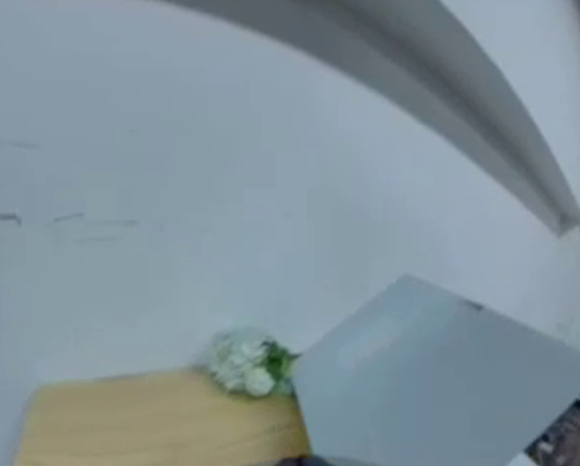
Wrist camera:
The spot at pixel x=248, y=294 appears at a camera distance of 538 mm.
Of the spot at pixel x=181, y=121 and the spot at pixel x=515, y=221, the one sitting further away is the spot at pixel x=515, y=221.
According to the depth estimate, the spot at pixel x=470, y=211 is 937 mm from the camera.
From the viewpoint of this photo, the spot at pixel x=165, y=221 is 455 mm away.
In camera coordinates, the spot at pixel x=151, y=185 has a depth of 442 mm.
